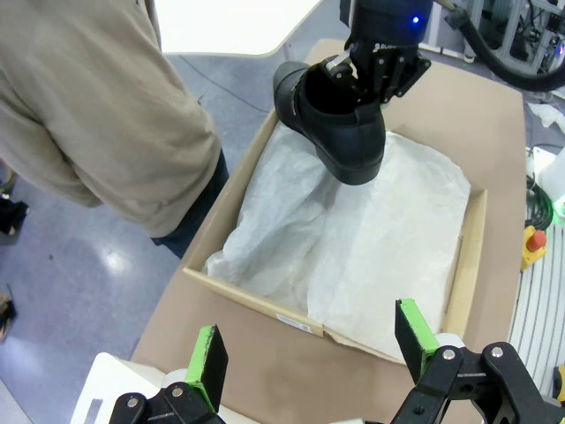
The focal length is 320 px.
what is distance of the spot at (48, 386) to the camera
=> approx. 142 cm
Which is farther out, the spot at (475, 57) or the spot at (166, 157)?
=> the spot at (475, 57)
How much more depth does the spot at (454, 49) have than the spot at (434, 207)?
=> approx. 149 cm
